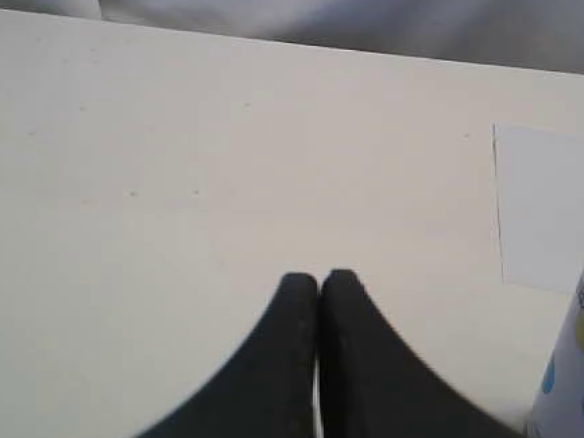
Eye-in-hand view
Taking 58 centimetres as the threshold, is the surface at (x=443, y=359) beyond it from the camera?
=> nope
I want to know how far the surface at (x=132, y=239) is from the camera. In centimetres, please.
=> 41.7 centimetres
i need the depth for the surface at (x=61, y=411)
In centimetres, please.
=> 32.0 centimetres
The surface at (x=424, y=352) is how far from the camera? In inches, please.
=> 14.0 inches
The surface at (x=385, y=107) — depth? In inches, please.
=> 22.6 inches
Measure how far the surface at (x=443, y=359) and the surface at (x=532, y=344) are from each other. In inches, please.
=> 2.1 inches
